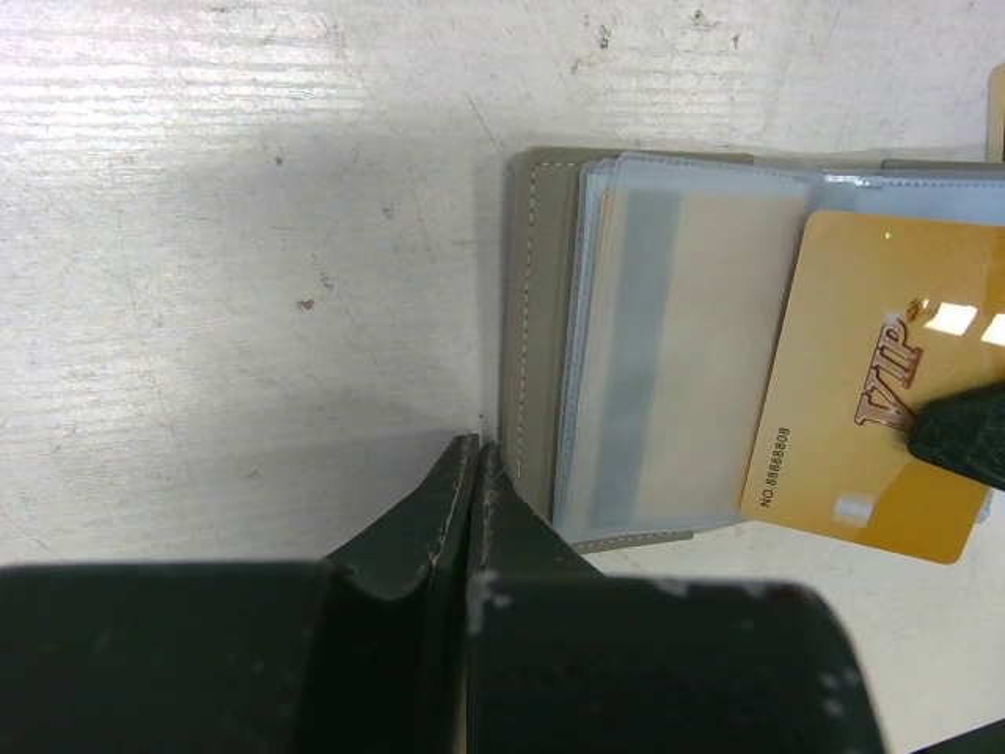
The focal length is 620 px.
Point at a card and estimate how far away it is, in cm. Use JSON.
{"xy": [895, 313], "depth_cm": 14.7}
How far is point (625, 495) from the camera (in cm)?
16.1
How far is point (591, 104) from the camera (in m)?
0.14
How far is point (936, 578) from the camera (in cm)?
23.2
